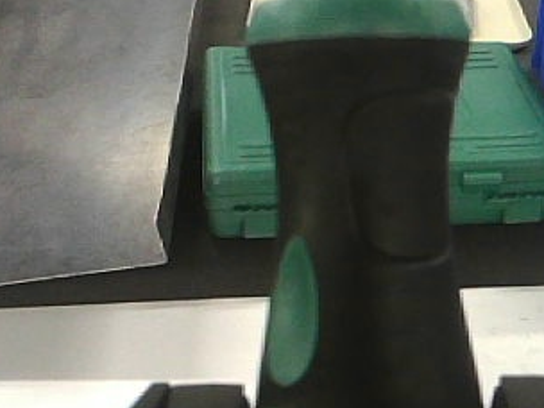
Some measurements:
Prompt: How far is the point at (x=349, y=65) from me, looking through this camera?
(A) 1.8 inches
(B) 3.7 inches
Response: (B) 3.7 inches

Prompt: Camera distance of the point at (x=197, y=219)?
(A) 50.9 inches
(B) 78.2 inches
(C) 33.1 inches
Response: (C) 33.1 inches

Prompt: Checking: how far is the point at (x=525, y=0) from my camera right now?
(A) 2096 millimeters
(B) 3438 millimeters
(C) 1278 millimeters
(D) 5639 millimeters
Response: (C) 1278 millimeters

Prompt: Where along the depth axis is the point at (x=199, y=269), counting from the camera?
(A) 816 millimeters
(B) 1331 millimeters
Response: (A) 816 millimeters

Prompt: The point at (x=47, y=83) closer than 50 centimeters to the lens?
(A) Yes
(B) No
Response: (B) No

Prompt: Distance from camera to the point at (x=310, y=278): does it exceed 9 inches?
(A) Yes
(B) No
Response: (B) No

